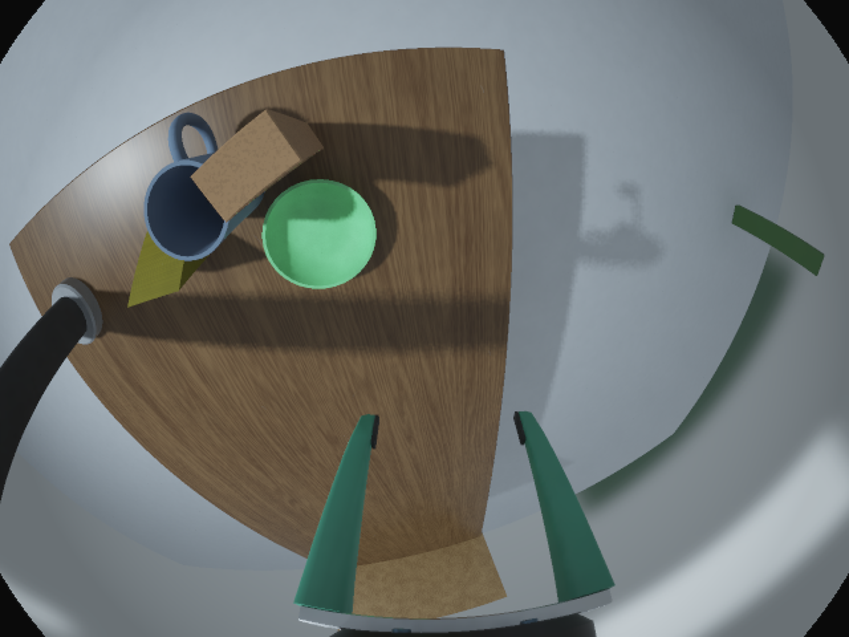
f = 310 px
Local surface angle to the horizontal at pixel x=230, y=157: 0 degrees
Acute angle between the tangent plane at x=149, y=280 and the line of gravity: 32 degrees
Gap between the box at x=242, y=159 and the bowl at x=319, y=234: 10 mm
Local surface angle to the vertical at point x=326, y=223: 90 degrees
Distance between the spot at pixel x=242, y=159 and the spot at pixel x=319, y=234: 172 mm
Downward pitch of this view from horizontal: 53 degrees
